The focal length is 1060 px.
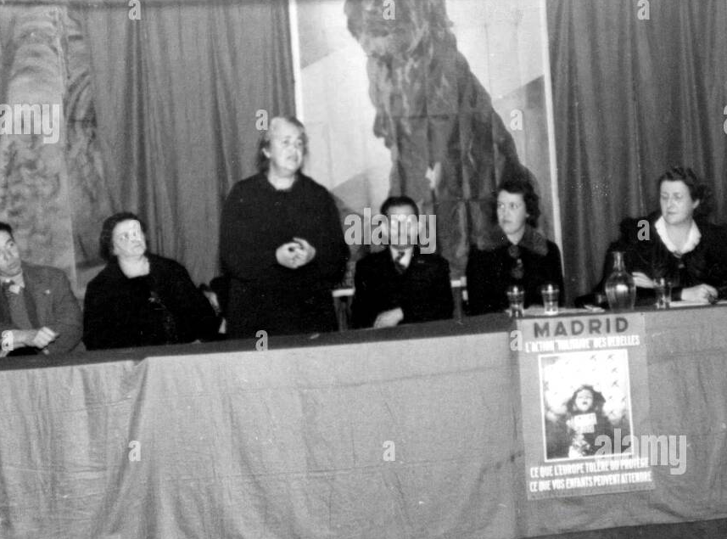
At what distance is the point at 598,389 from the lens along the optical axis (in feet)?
9.82

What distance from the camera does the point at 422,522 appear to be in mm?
2947

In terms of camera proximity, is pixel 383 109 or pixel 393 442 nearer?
pixel 393 442

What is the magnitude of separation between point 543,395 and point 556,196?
75.2 inches

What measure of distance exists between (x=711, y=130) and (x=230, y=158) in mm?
2146

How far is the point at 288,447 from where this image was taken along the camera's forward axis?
2.91 meters

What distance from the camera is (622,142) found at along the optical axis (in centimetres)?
472

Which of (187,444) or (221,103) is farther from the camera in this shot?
(221,103)

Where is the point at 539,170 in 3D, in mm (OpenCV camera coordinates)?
(786, -442, 4724)

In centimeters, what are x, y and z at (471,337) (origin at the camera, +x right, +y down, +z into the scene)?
(30, 19, 298)

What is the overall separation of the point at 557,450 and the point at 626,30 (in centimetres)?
241

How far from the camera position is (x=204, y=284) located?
4.44 m

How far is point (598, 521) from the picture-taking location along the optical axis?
118 inches

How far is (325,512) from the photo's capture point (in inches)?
115

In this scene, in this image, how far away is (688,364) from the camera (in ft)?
10.00

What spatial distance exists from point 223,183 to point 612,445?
213 cm

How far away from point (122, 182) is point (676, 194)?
2.20 m

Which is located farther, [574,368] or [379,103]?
[379,103]

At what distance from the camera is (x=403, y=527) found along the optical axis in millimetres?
2941

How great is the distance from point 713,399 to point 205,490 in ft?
4.79

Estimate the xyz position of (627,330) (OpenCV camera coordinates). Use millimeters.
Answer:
(755, 175, 3031)
